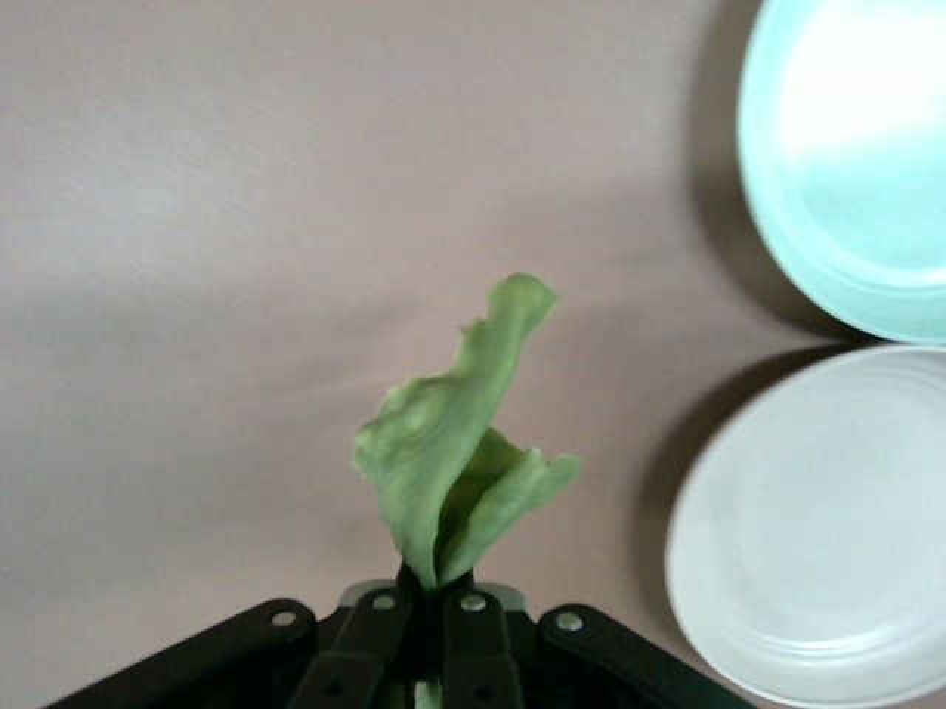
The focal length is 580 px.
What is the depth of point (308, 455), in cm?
27.9
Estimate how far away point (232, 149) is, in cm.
24.1
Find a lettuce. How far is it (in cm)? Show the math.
Position in the image: (451, 483)
Edges: (426, 377), (549, 500)
Apparent size = √((549 - 426)² + (500 - 377)²) = 174 px
Actual size ≈ 4.4 cm
Depth = focal length × actual size / apparent size = 580 × 4.4 / 174 = 14.7 cm
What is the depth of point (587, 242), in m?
0.256
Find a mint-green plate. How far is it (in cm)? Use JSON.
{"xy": [843, 95], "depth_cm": 23.5}
